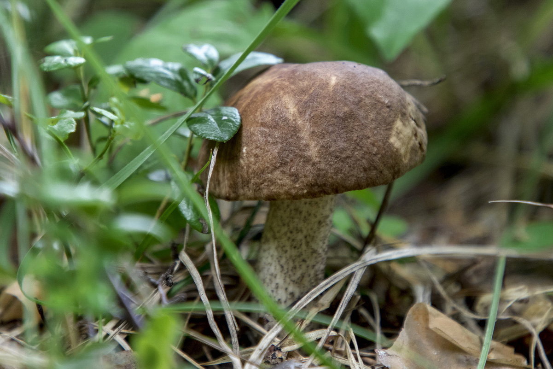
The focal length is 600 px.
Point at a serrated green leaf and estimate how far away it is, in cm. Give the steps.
Position in the image: (163, 74)
Opposite edges: (126, 62), (195, 86)
Span in pixels = sqrt((195 - 126)^2 + (86 - 62)^2) = 73 px
Physical span: about 2.4 cm
Depth = focal length * physical span / span in pixels = 600 * 2.4 / 73 = 19.7 cm
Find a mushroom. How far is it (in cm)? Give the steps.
Position in the image: (313, 157)
Opposite edges: (256, 270), (369, 66)
Span in pixels = sqrt((369 - 256)^2 + (270 - 66)^2) = 233 px
Physical span: about 7.1 cm
Depth = focal length * physical span / span in pixels = 600 * 7.1 / 233 = 18.3 cm
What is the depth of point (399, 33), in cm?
25.4
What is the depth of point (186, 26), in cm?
28.6
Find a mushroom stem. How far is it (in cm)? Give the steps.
Position in the image: (294, 247)
Opposite edges: (278, 302), (310, 199)
Span in pixels = sqrt((310 - 278)^2 + (302 - 199)^2) = 108 px
Physical span: about 3.8 cm
Depth = focal length * physical span / span in pixels = 600 * 3.8 / 108 = 21.1 cm
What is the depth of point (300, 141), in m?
0.177
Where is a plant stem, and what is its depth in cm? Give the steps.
Position in the image: (87, 110)
Opposite edges: (80, 66), (92, 154)
Span in pixels = sqrt((92 - 80)^2 + (154 - 66)^2) = 89 px
Physical span: about 3.0 cm
Depth = focal length * physical span / span in pixels = 600 * 3.0 / 89 = 20.2 cm
